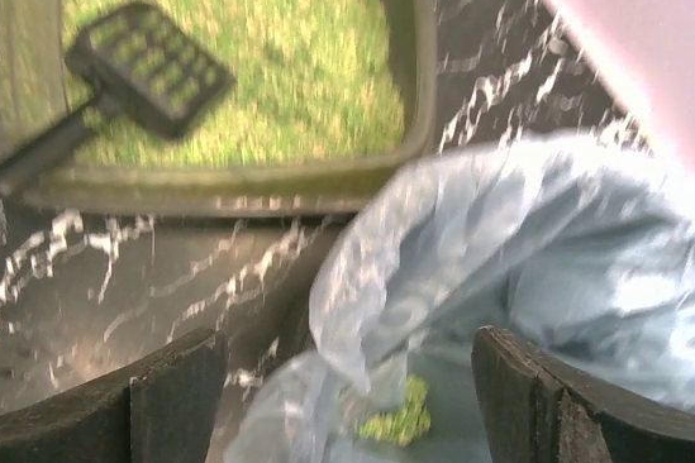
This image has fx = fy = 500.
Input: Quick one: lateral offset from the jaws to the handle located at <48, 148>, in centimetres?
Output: 18.7 centimetres left
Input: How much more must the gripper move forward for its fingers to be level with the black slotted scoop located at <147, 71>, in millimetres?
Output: About 261 millimetres
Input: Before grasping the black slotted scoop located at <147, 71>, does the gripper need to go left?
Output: Yep
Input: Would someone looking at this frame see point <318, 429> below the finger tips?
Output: Yep
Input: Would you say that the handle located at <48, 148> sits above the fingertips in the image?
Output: Yep
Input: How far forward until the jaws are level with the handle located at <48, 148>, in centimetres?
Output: About 18.1 centimetres
